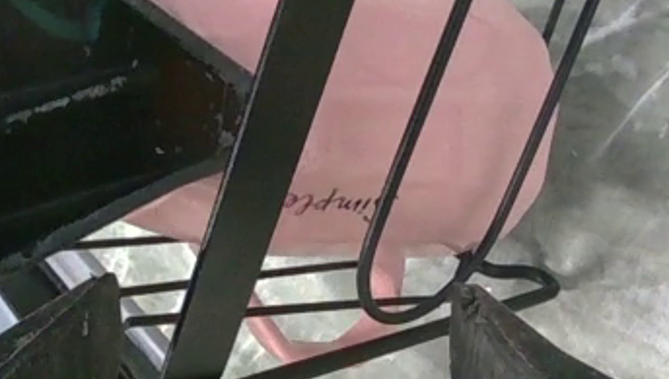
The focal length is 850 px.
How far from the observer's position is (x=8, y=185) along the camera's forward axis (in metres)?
0.145

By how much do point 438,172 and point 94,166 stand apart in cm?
8.8

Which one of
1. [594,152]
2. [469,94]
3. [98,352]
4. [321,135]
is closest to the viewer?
[98,352]

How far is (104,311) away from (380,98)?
0.292 ft

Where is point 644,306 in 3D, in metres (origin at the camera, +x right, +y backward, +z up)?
(0.092, -0.252, -0.035)

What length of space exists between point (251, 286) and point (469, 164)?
0.080m

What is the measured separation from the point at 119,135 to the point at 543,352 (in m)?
0.087

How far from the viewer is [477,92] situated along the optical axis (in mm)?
214

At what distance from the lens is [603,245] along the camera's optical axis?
26.1 cm

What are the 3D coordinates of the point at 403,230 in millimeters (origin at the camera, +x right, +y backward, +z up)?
(17, -208, -10)

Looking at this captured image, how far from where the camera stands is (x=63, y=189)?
15.1 centimetres

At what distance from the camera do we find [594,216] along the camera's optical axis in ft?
0.861

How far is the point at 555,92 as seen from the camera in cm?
21.9

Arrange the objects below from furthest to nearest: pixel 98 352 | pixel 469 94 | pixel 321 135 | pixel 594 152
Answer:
pixel 594 152 → pixel 469 94 → pixel 321 135 → pixel 98 352

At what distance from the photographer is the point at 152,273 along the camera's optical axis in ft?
1.478

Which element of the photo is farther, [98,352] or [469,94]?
[469,94]

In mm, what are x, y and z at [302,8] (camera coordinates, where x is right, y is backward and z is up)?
(-5, -133, 28)

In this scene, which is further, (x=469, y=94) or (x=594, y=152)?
(x=594, y=152)

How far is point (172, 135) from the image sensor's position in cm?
16.2

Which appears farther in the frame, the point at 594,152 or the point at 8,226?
the point at 594,152

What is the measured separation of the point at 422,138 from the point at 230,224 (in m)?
0.072

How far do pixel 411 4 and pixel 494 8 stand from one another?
2.9cm

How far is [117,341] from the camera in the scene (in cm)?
14.5
